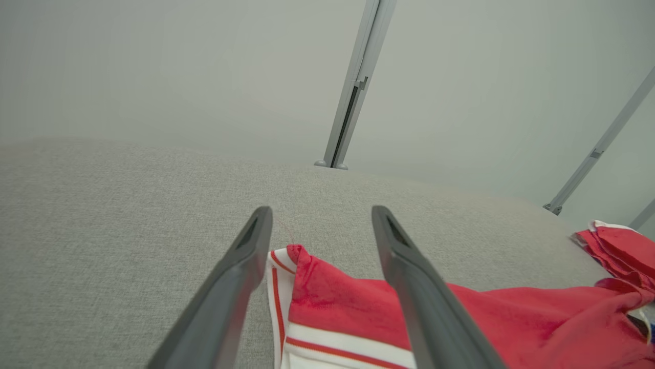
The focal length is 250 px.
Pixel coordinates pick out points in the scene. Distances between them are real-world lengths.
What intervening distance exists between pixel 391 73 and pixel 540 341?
663mm

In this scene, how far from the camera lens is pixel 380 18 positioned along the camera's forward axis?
0.604 metres

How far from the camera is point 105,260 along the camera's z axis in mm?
185

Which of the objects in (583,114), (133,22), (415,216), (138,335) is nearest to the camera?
(138,335)

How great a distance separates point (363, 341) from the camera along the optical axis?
16.0 cm

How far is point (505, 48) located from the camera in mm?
694

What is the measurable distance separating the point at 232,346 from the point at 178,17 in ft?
2.323

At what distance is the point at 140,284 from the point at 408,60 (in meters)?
0.741

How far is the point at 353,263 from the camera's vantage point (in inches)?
9.64

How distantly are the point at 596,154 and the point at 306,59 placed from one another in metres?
1.184

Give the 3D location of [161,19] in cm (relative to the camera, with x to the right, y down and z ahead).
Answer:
(-36.7, -38.7, 52.9)

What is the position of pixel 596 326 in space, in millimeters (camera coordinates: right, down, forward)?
(245, 120, 216)

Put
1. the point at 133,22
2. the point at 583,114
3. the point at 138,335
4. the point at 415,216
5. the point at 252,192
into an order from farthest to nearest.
the point at 583,114, the point at 133,22, the point at 415,216, the point at 252,192, the point at 138,335

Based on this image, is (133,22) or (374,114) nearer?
(133,22)

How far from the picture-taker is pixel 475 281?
0.267 meters

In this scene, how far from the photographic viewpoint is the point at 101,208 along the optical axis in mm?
228

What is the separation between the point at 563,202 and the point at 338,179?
47.35 inches

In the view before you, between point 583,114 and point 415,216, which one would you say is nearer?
point 415,216

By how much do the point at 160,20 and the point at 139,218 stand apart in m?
0.540

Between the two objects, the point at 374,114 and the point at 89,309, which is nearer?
the point at 89,309

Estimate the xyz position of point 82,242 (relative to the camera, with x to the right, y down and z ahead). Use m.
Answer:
(-0.199, 0.037, 0.193)

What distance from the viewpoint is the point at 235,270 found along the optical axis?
0.072m

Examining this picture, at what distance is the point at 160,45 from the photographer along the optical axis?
55.5 cm
